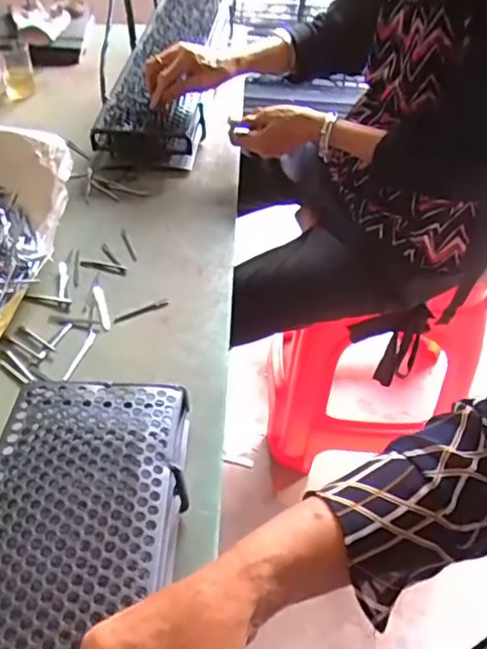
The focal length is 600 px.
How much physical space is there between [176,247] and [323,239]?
224mm

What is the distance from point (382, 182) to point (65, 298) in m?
0.482

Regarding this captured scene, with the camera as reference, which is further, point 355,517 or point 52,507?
point 52,507

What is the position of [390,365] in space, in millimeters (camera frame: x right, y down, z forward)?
(246, 69, 1007)

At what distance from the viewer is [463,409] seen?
0.391m

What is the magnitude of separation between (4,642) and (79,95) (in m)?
1.025

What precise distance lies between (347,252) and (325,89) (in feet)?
4.527

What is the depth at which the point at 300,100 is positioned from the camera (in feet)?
6.754

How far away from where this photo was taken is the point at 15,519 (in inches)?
17.17

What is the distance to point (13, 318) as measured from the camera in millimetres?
688

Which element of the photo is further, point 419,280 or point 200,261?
point 419,280

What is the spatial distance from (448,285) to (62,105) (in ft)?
2.608

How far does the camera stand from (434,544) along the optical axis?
1.202 feet

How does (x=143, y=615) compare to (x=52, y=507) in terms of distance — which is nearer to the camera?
(x=143, y=615)

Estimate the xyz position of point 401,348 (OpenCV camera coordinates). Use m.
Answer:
(0.263, 0.040, 1.001)

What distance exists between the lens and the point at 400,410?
133.6cm

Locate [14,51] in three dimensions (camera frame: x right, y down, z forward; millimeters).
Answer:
(-419, -499, 1089)

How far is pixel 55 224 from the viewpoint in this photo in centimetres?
77.0

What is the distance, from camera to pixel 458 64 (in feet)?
2.383

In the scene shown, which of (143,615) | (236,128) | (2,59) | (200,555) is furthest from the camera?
(2,59)

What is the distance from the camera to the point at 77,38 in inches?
49.91

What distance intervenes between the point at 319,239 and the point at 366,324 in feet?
0.628

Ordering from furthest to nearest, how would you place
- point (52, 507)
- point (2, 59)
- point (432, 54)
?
1. point (2, 59)
2. point (432, 54)
3. point (52, 507)
